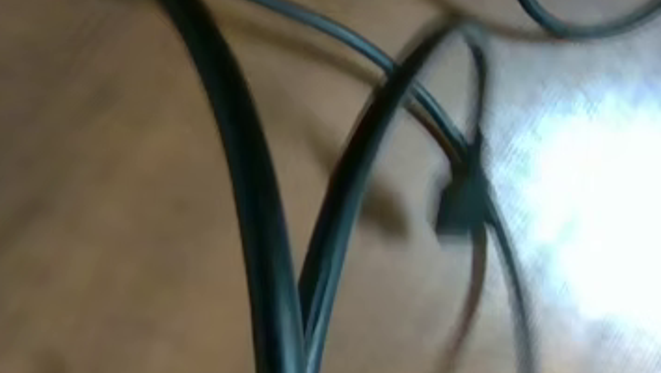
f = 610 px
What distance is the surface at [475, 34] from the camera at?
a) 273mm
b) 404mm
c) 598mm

a)

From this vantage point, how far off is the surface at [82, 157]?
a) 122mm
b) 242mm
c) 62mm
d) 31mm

b)

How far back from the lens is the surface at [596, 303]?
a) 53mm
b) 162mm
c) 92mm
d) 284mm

d)

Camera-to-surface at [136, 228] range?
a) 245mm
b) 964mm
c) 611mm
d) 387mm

a)

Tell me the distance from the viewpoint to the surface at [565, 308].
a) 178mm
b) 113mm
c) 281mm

c)

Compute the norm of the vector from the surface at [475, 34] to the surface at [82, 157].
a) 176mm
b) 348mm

a)

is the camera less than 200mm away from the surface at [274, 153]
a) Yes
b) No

b)

